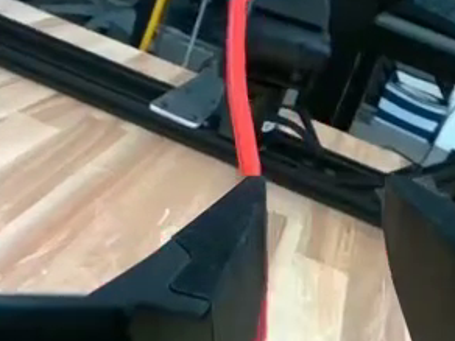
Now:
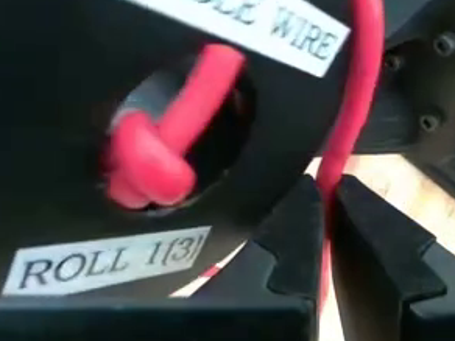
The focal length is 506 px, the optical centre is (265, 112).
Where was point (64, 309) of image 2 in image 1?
on the gripper
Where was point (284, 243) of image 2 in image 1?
on the gripper
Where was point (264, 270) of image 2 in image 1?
on the gripper
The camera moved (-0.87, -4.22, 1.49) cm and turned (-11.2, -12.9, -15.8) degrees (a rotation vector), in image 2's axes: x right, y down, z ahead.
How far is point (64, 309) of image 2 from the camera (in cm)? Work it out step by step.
Same point in image 1: it moves with the camera, so can't triangulate
Depth: about 3.5 cm
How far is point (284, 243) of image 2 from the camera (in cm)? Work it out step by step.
Same point in image 1: it moves with the camera, so can't triangulate
Depth: about 7.2 cm
